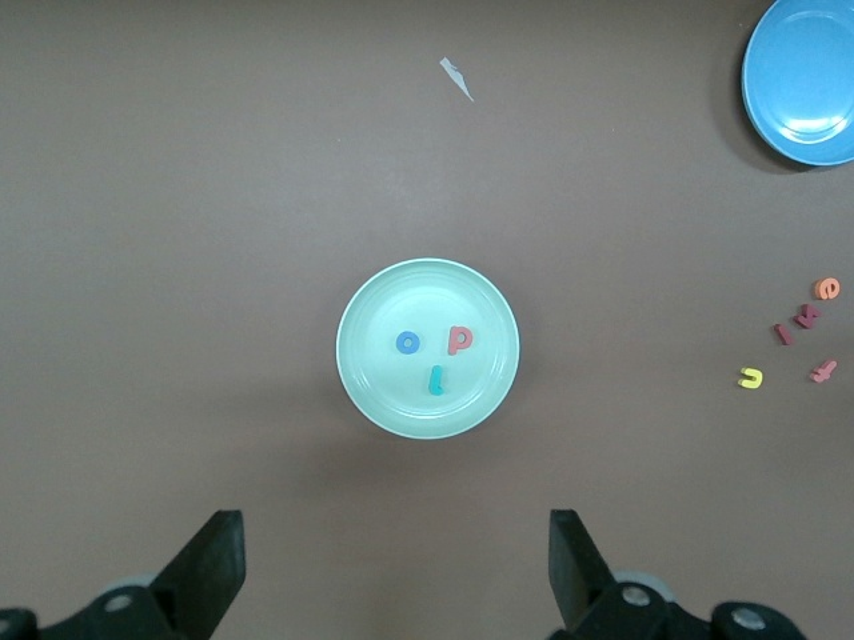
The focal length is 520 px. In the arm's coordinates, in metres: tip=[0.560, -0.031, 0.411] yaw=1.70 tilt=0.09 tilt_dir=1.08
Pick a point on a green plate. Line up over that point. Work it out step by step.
Green plate: pixel (429, 334)
Where the gripper would land: (395, 331)
Gap right in the image ≈ 0.038 m
Gap up in the image ≈ -0.005 m
Image right, in the arm's axes = (cos(yaw), sin(yaw)) = (cos(1.70), sin(1.70)) = (-0.129, 0.992)
Image up, in the arm's axes = (-sin(yaw), cos(yaw)) = (-0.992, -0.129)
Move = gap right × image right + gap up × image up = 0.038 × (-0.129, 0.992) + (-0.005) × (-0.992, -0.129) = (0.000, 0.038) m
New position = tip + move = (0.560, -0.031) + (0.000, 0.038) = (0.560, 0.007) m
Length of the move = √(0.000² + 0.038²) = 0.038 m
Lined up before the move (within 0.02 m)? 0.038 ≥ 0.02, so no
